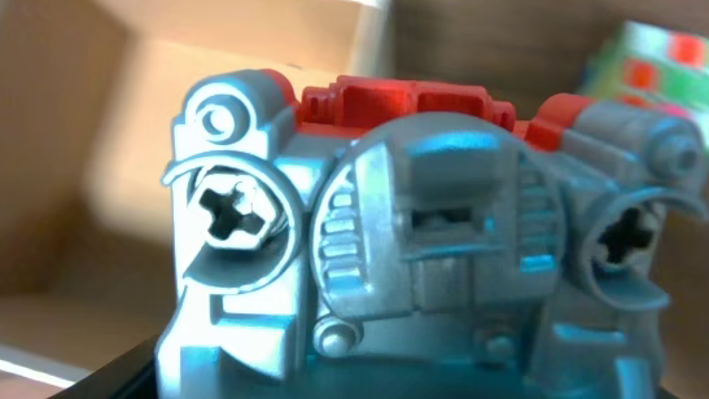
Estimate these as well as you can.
Question: Report the depth difference of the point at <700, 270> with respect to the point at <268, 185>.
Answer: 0.173 m

Question: I'd like the distance from the camera to the point at <485, 40>.
Answer: 0.270 m

Question: In this picture, how far from the camera is the point at <21, 185>?
Answer: 0.225 m

Question: Does the point at <307, 33> fall at a range of less than 0.16 m from the camera?
Answer: no

Question: How far away does the point at <639, 288> sit from the point where this was shot?
Answer: 0.065 m

Question: What's the distance from my viewpoint to the point at <58, 216>?
Answer: 0.256 m

